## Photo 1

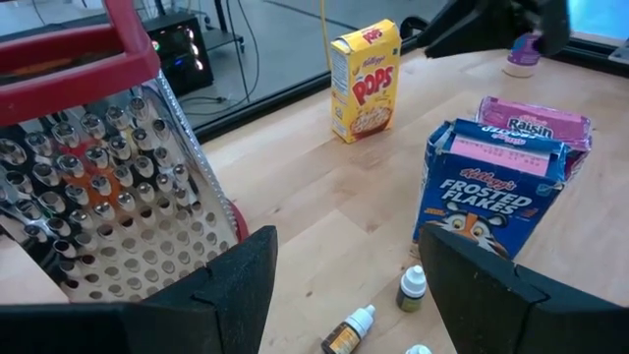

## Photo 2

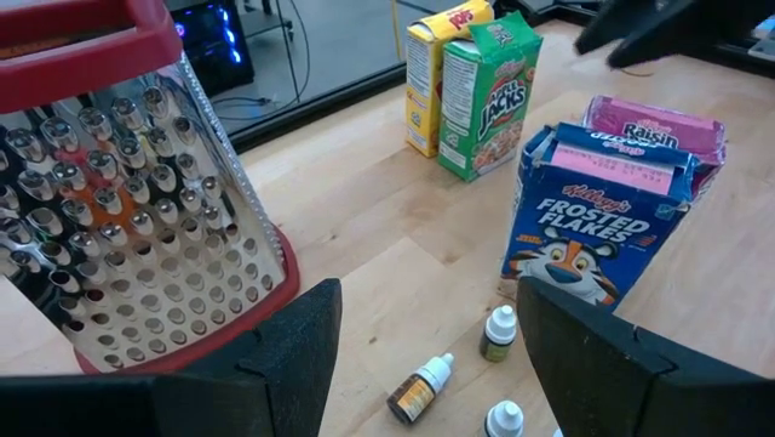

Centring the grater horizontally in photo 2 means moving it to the right.
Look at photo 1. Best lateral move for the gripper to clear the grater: right.
